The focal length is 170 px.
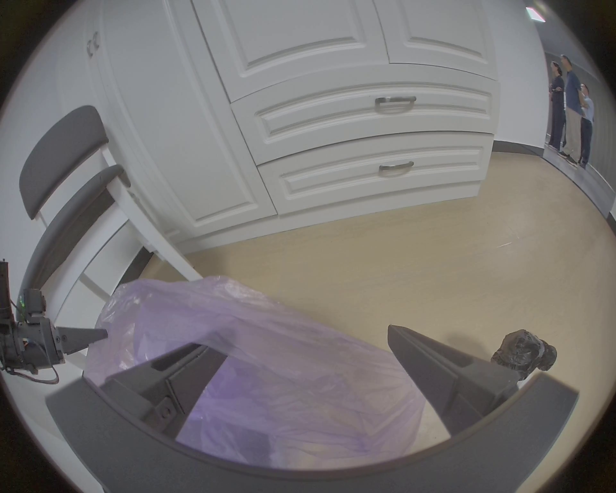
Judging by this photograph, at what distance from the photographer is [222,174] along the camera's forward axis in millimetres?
450

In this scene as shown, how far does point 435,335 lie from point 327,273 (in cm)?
29.6

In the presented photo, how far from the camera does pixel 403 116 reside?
0.319m

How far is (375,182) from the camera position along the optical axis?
0.467 meters

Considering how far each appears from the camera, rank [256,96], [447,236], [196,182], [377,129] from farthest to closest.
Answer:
[196,182] → [447,236] → [377,129] → [256,96]

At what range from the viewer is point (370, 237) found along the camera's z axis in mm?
493

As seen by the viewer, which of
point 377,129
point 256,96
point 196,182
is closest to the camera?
point 256,96

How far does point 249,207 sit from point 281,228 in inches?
5.54

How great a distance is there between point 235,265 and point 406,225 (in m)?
0.598

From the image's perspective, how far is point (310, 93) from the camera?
301mm

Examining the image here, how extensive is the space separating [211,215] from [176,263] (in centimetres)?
33.6

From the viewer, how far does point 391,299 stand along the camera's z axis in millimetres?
346

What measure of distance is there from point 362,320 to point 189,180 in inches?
25.43

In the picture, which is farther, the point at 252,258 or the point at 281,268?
the point at 252,258

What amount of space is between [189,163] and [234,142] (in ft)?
0.565

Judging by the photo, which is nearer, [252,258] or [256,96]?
[256,96]

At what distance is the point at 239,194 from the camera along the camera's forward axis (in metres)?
0.502

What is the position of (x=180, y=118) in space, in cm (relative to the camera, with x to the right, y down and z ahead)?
(-35.3, -35.5, 31.3)

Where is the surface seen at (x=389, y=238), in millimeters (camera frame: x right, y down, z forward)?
(243, -24, 468)

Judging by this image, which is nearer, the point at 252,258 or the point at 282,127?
the point at 282,127

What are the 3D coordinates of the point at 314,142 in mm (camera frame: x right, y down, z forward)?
(17, -272, 388)

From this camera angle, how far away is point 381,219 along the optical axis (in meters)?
0.534

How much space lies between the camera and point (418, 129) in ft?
1.105
